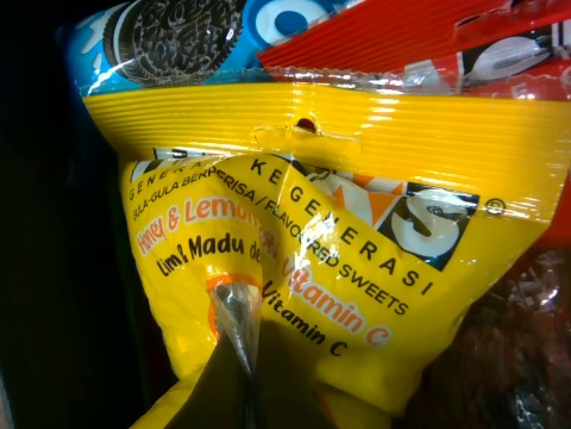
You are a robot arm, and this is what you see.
Question: Estimate how far from the lens the point at <245, 42> is. Answer in cm. Use a full sentence.
Answer: In camera coordinates, the point at <245, 42> has a depth of 9 centimeters.

Question: Estimate how far from the lens the point at <118, 227> is. Answer in cm. Use a full sentence.
Answer: In camera coordinates, the point at <118, 227> has a depth of 12 centimeters.

Question: Estimate how far from the lens the point at <394, 297> is. Answer in cm. Use a full sentence.
Answer: In camera coordinates, the point at <394, 297> has a depth of 8 centimeters.

Question: Estimate how far from the lens the point at <273, 110> is. Answer in cm. Use a full sentence.
Answer: In camera coordinates, the point at <273, 110> has a depth of 9 centimeters.

Question: Estimate how far from the lens the point at <403, 296> is. Answer in cm. Use a full sentence.
Answer: In camera coordinates, the point at <403, 296> has a depth of 8 centimeters.

Question: Estimate how far from the lens the point at <453, 225> is. Answer in cm. Use a full sentence.
Answer: In camera coordinates, the point at <453, 225> has a depth of 8 centimeters.

Question: Tell me how far into the scene the point at <380, 334> sits, measured from the camera. Answer in cm. Use a full sentence.
Answer: Seen from the camera, the point at <380, 334> lies at a depth of 8 centimeters.

